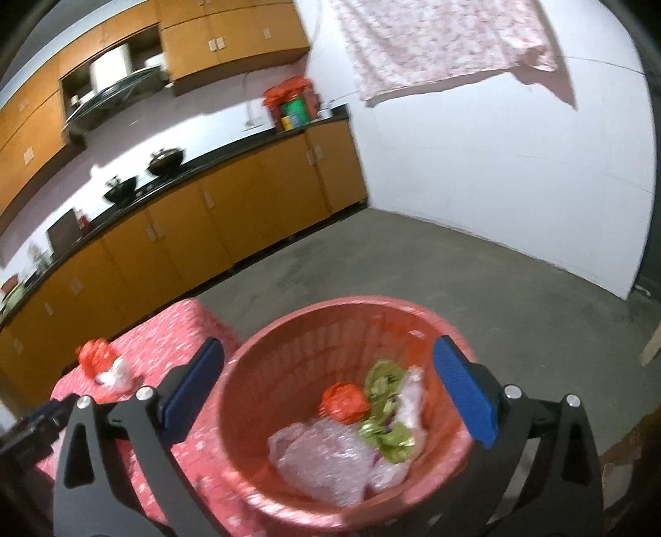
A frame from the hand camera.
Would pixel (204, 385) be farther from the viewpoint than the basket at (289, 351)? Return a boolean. false
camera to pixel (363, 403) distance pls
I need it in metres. 0.290
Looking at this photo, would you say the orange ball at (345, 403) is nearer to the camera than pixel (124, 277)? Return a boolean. true
